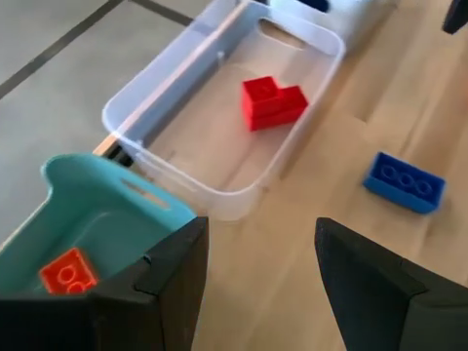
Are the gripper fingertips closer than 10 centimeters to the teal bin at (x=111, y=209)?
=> No
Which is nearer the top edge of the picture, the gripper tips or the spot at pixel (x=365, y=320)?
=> The gripper tips are nearer the top of the picture than the spot at pixel (x=365, y=320).
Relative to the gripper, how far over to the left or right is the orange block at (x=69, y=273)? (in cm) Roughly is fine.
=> 15 centimeters to the left or so.
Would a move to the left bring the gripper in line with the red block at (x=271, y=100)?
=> No
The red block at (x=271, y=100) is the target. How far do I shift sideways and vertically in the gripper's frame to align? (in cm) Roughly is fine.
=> Move 2 centimeters to the right and 2 centimeters up.
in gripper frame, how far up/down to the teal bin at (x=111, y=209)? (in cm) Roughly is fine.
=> For the arm to point straight at the teal bin at (x=111, y=209), its up/down shift in gripper coordinates is 7 centimeters down.
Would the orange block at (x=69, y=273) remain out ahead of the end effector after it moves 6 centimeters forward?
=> Yes
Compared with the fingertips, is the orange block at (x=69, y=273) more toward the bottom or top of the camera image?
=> The orange block at (x=69, y=273) is nearer the bottom of the camera image than the fingertips.
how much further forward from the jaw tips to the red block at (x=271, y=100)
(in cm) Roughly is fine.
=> Around 20 centimeters forward.
